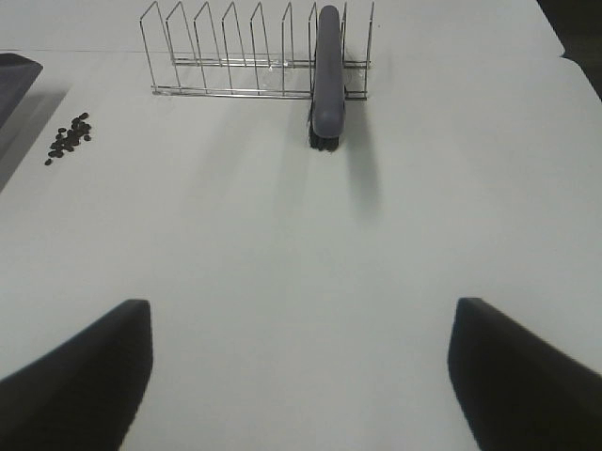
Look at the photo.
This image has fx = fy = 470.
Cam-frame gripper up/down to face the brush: up
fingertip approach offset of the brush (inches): 16.2
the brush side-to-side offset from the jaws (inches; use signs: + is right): 1.4
